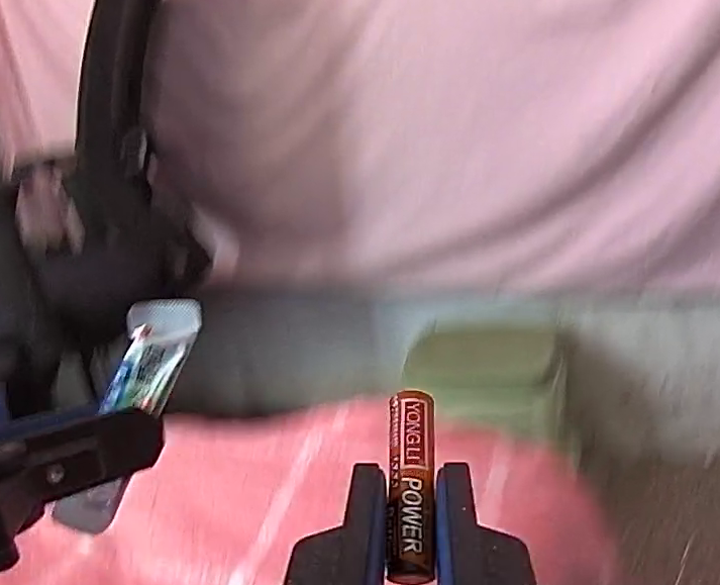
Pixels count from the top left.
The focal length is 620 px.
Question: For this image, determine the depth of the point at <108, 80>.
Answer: Approx. 76.8 cm

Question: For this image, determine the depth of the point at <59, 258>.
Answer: Approx. 107.9 cm

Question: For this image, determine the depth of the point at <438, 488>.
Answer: Approx. 11.2 cm

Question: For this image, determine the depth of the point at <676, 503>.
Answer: Approx. 92.4 cm

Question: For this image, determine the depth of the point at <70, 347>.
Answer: Approx. 79.0 cm

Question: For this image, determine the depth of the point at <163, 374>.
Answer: Approx. 18.1 cm

